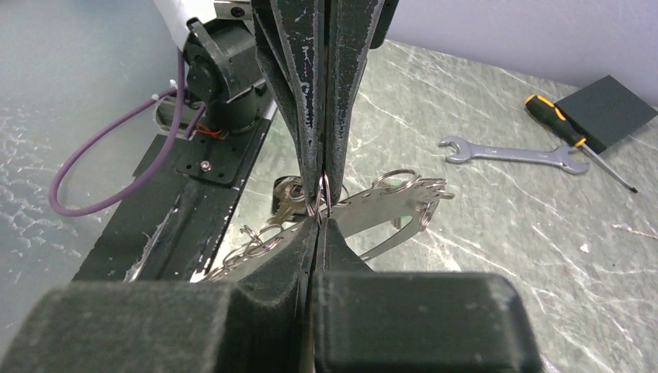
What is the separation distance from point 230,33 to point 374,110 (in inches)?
9.35

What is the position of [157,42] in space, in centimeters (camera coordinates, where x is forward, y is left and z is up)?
(51.2, 27.3, 21.8)

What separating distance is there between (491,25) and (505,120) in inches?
6.73

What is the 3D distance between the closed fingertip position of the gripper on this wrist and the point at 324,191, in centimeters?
2.4

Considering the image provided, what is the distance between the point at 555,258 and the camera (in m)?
0.409

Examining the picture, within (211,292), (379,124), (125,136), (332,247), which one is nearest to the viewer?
(211,292)

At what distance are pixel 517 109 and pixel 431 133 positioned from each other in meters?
0.171

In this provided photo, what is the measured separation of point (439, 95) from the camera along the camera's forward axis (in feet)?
1.750

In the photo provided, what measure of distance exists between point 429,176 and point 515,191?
0.121 m

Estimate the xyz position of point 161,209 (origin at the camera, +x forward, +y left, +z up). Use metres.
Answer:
(0.373, 0.194, -0.027)

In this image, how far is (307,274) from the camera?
3.36 inches

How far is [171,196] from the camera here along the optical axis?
1.257 feet

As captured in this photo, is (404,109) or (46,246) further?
(404,109)

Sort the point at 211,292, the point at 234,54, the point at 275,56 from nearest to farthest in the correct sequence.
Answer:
the point at 211,292, the point at 275,56, the point at 234,54

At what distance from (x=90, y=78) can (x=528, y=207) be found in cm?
61.9

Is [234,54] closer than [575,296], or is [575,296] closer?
[234,54]

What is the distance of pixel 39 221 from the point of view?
35.1 centimetres

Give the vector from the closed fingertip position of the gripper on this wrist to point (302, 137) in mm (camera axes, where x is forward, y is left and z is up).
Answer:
(-29, 6, 35)

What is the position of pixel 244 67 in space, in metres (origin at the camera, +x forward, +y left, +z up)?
(0.336, 0.091, 0.117)

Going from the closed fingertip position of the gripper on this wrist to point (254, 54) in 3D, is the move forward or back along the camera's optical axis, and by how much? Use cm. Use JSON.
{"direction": "forward", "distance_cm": 19.1}

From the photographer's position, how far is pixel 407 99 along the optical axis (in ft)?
1.707

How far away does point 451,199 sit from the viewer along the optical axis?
17.06 inches

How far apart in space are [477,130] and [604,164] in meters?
0.192

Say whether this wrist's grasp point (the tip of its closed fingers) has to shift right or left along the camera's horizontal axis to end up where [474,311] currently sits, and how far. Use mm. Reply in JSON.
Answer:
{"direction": "right", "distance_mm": 19}

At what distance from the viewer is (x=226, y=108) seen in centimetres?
39.0

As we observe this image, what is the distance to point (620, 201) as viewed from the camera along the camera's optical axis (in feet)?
1.539

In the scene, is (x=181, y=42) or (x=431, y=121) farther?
(x=431, y=121)
